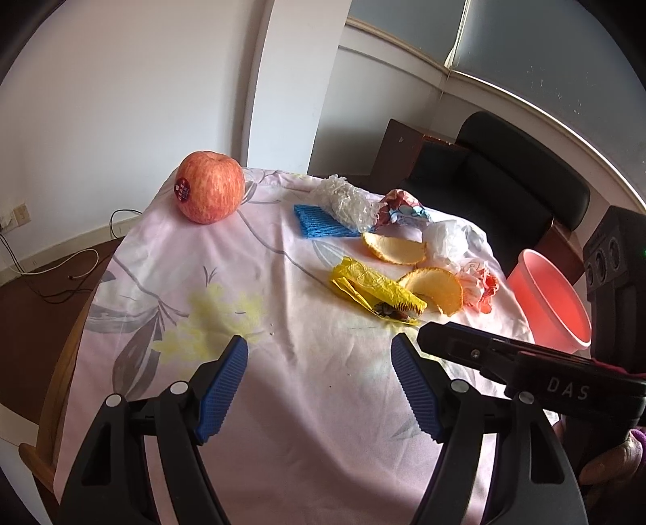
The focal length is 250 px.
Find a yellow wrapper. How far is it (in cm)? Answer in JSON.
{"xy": [371, 288], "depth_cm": 21.8}
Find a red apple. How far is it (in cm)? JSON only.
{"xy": [209, 181], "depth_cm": 21.4}
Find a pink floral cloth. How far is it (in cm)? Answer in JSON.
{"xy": [319, 438], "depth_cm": 13.6}
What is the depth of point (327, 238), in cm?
27.9
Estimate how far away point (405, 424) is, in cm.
15.3
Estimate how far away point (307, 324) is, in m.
0.20
